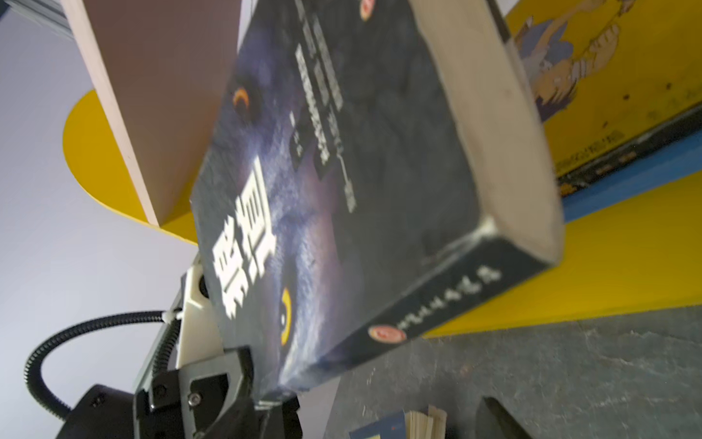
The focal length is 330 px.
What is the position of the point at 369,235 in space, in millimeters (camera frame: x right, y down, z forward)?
(4, 3, 74)

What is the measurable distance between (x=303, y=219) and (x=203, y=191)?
13.7cm

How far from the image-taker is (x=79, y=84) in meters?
0.754

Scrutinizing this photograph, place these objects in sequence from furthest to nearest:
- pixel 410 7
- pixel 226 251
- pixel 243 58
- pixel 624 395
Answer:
pixel 624 395
pixel 226 251
pixel 243 58
pixel 410 7

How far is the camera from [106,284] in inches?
27.10

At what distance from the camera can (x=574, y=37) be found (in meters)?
0.166

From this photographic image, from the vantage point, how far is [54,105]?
0.729 metres

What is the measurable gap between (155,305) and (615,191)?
0.795 metres

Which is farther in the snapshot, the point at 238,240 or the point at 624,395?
the point at 624,395

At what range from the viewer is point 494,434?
73mm

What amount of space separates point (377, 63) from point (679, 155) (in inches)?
5.64

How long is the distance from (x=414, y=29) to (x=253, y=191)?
11.7cm

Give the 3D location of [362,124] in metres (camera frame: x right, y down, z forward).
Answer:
(0.003, -0.022, 0.081)

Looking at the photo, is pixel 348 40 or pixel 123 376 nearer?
pixel 348 40

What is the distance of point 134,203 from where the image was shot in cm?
40.1

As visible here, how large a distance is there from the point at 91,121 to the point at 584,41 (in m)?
0.503

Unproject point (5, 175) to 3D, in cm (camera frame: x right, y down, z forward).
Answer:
(-68.2, -8.1, 67.7)

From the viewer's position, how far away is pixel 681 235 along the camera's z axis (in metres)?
0.230

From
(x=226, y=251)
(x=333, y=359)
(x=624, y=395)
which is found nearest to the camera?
(x=333, y=359)

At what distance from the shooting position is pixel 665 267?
0.760 feet

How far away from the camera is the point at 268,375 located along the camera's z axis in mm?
144

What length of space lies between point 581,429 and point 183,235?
1.462ft
